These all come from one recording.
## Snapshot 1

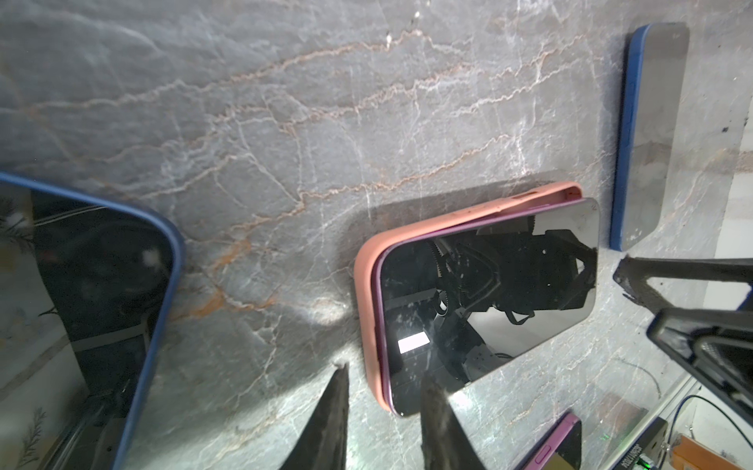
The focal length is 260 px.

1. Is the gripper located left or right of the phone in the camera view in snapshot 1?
left
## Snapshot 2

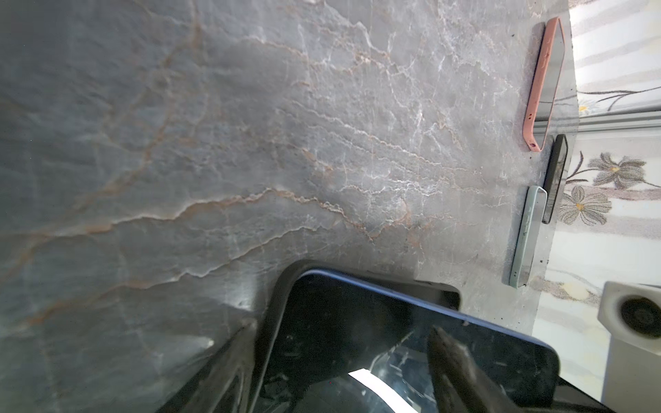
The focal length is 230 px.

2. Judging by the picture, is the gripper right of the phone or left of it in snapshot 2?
left
